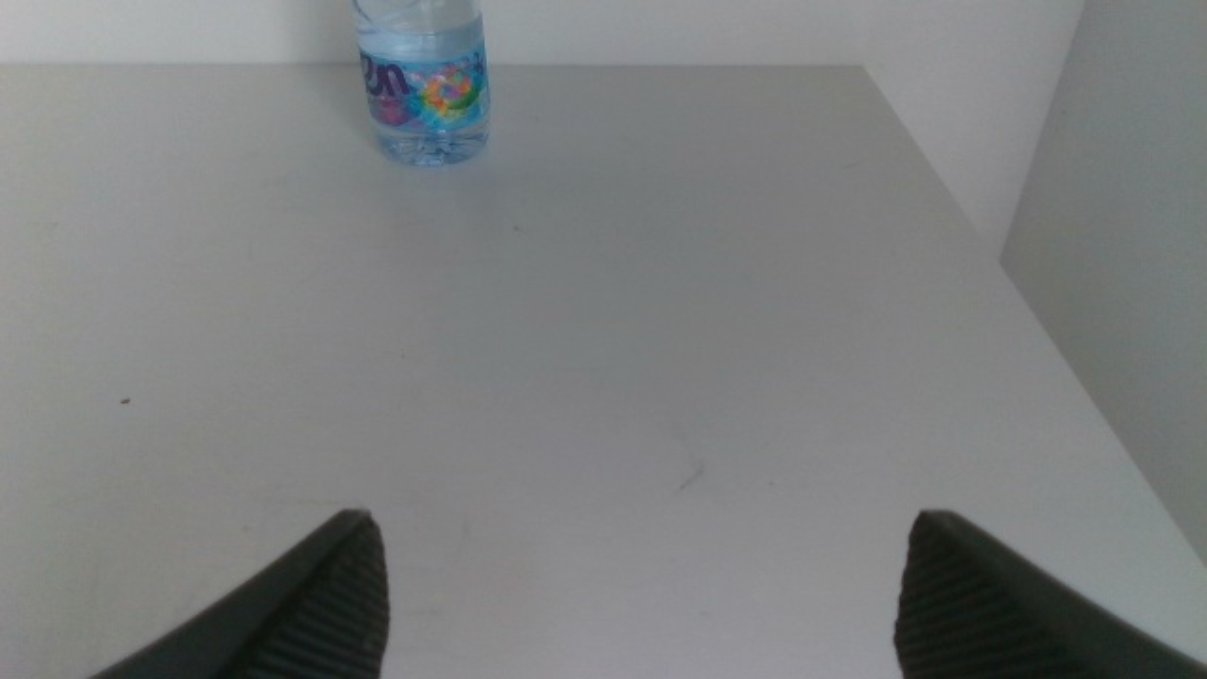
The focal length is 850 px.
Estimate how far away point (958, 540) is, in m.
0.103
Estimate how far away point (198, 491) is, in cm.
28.9
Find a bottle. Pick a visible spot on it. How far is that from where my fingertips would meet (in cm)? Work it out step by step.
Where the fingertips would meet: at (643, 573), depth ≈ 11.9 cm
Bottle: at (421, 40), depth ≈ 43.6 cm
Ahead = object depth − fingertip depth = 43.6 − 11.9 = 31.7 cm
Right of the fingertips ≈ -9.4 cm
Down from the fingertips ≈ -18.7 cm
Distance = √(ahead² + right² + down²) = √(31.7² + (-9.4)² + (-18.7)²) = 38.0 cm
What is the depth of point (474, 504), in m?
0.286
